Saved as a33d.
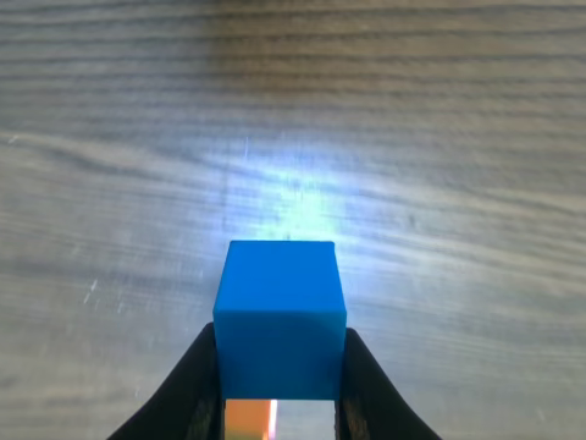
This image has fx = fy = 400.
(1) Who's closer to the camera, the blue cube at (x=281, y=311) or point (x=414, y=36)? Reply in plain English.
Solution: The blue cube at (x=281, y=311), I think.
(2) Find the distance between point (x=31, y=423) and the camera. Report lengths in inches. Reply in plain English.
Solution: 10.4 inches from the camera.
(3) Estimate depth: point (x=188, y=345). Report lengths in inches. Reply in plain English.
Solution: Somewhere near 9.4 inches.
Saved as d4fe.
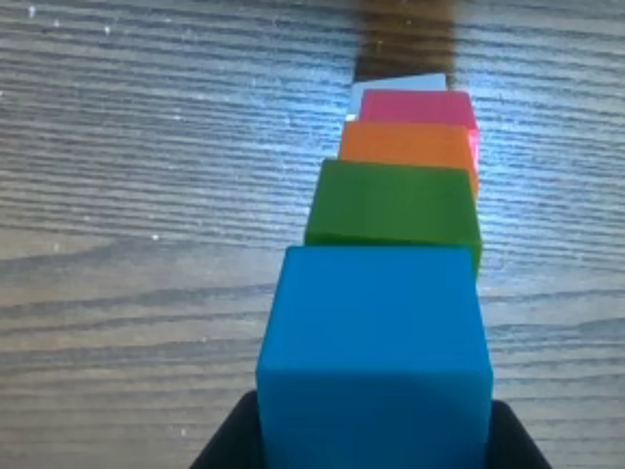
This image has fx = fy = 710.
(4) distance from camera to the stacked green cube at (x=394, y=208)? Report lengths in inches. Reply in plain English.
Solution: I'd say 4.3 inches.
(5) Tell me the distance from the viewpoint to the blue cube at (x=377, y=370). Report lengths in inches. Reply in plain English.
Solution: Looks like 3.0 inches.
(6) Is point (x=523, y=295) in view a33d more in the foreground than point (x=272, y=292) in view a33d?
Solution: Nope.
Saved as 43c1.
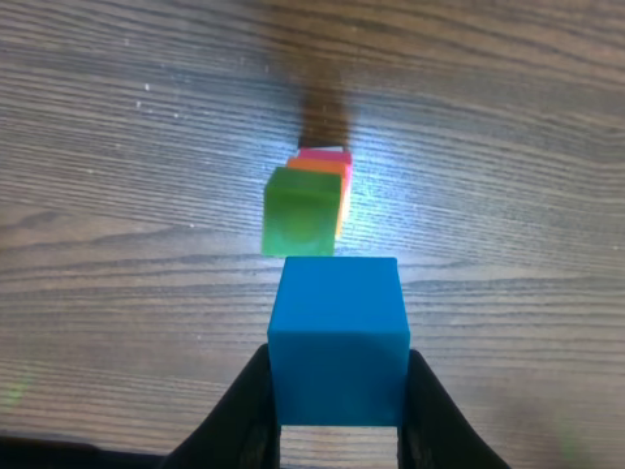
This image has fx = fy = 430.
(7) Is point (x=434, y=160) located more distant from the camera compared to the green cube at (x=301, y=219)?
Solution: Yep.
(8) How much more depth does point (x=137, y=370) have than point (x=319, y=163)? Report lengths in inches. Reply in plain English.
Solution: Close to 5.0 inches.
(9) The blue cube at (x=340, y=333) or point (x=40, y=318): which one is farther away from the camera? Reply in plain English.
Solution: Point (x=40, y=318) is further away.
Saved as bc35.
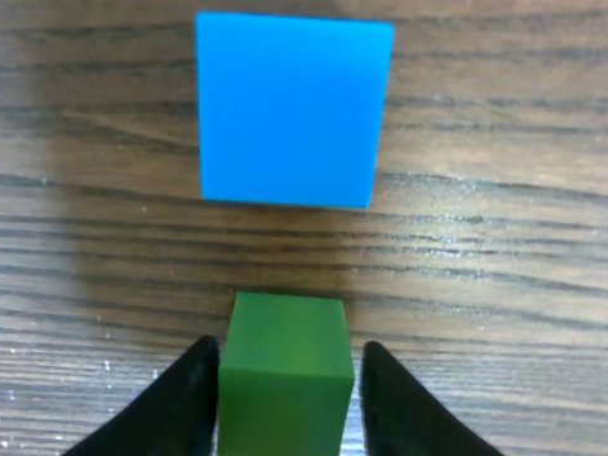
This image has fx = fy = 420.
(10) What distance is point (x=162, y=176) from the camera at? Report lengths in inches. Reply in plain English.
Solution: Approximately 3.5 inches.
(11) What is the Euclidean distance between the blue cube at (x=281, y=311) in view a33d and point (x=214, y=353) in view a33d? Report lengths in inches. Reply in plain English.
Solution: Somewhere around 0.6 inches.
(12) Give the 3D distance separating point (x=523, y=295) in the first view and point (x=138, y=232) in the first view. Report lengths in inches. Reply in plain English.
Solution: ~8.5 inches
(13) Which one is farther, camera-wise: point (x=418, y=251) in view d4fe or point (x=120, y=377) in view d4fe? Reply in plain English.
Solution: I think point (x=120, y=377) in view d4fe.
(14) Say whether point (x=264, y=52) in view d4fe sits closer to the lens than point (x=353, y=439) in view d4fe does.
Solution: Nope.
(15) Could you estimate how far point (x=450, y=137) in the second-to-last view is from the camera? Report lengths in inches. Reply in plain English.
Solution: Its depth is about 9.1 inches.
